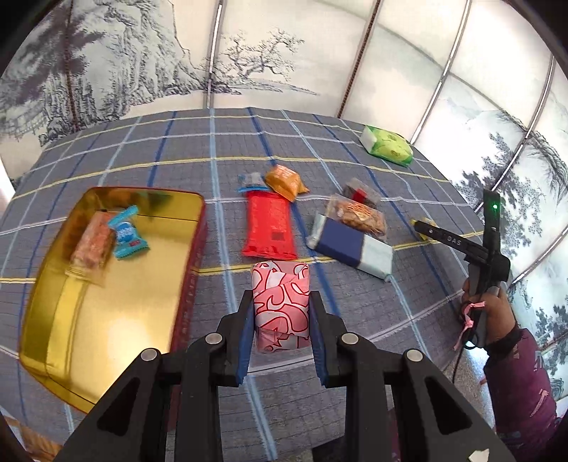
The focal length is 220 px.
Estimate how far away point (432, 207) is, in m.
0.424
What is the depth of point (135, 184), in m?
0.282
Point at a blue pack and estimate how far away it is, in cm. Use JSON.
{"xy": [129, 241], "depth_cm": 20.3}
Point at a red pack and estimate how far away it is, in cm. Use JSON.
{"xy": [271, 238], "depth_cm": 25.3}
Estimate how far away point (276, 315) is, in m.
0.106
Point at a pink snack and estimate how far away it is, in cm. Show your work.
Position in the image: (280, 284)
Endpoints: (279, 260), (283, 350)
Apparent span = √((283 − 279)² + (350 − 260)²) = 90 px
Actual span ≈ 4.8 cm
Depth = focal length × actual span / apparent span = 220 × 4.8 / 90 = 11.7 cm
